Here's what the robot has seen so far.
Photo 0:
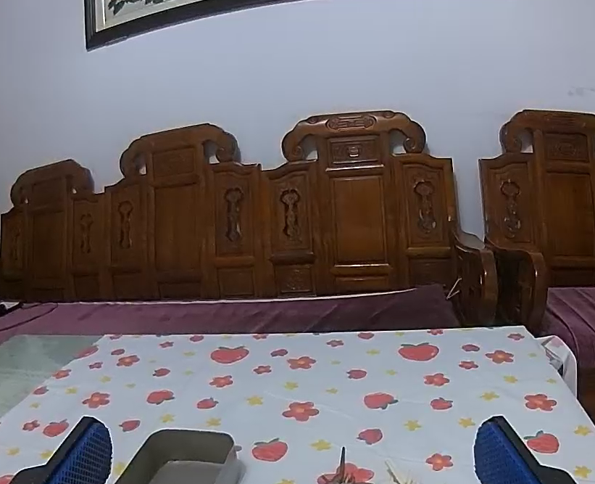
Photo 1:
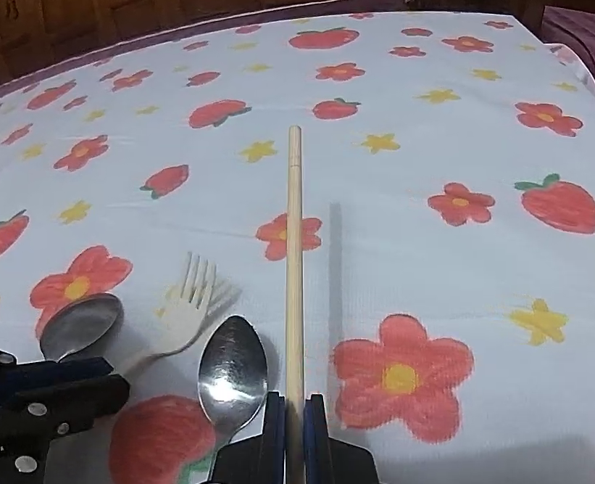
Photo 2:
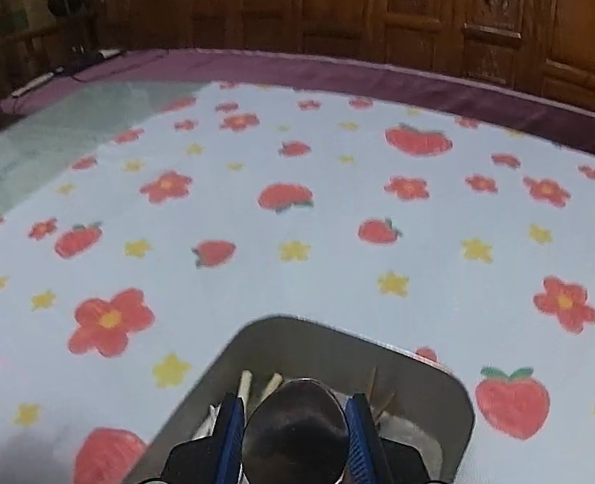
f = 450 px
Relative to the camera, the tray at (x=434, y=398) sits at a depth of 20 centimeters.
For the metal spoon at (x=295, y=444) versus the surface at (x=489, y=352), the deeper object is the surface at (x=489, y=352).
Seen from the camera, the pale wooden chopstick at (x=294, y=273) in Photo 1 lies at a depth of 16 centimeters.
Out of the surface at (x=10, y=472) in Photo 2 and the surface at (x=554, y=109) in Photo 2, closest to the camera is the surface at (x=10, y=472) in Photo 2.
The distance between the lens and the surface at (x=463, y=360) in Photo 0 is 76 centimeters.
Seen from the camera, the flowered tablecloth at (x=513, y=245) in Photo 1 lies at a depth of 20 centimeters.
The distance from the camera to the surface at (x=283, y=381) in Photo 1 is 17 centimeters.
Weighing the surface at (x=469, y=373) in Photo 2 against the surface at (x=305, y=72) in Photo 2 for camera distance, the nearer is the surface at (x=469, y=373) in Photo 2.
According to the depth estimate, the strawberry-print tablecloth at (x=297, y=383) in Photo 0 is 75 centimeters from the camera.
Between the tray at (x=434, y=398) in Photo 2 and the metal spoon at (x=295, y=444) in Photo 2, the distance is 12 centimeters.
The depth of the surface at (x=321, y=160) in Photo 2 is 47 centimeters.
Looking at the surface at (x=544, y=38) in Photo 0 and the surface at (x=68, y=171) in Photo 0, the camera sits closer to the surface at (x=544, y=38) in Photo 0.
